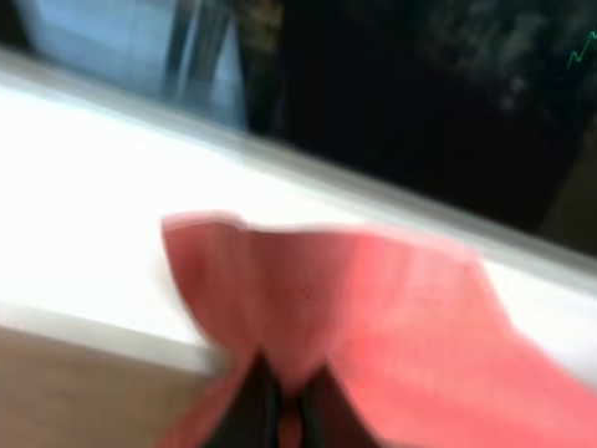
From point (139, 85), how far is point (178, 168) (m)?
0.14 m
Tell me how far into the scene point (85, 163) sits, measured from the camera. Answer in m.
0.54 m
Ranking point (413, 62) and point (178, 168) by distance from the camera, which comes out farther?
point (413, 62)
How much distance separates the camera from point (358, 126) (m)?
0.66 m
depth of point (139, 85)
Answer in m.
0.57 m
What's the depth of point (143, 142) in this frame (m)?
0.54 m
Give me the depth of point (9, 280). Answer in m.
0.59 m
